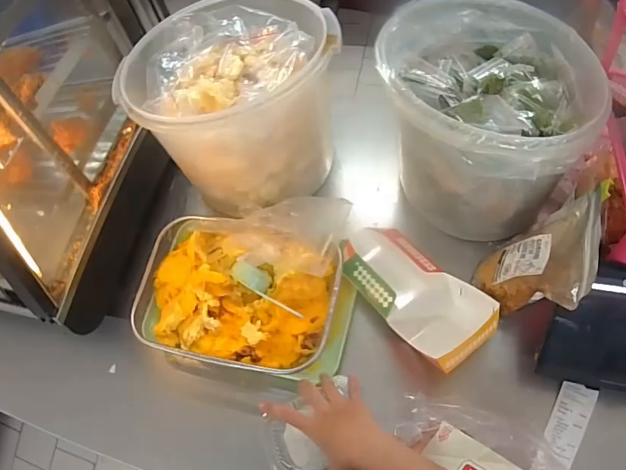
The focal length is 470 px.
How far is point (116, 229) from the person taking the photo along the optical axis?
69.2 cm

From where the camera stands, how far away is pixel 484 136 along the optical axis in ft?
1.481

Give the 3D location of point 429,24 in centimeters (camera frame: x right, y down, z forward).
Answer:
(15.8, -28.9, 57.2)

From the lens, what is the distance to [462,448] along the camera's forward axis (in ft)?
1.550

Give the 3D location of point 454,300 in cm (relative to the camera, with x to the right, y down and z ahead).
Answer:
(19.2, 8.5, 60.7)

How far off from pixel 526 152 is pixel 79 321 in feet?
2.011

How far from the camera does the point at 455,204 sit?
596 millimetres

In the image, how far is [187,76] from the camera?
614 mm

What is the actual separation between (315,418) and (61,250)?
0.425 m

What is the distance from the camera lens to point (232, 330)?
602 millimetres

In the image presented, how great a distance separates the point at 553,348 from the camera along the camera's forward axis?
1.667 ft

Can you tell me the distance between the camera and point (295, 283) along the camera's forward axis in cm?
63.1

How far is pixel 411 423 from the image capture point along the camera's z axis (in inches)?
18.27

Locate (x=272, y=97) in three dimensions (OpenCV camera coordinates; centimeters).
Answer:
(-4.5, -16.2, 52.8)

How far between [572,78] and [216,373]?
24.45 inches
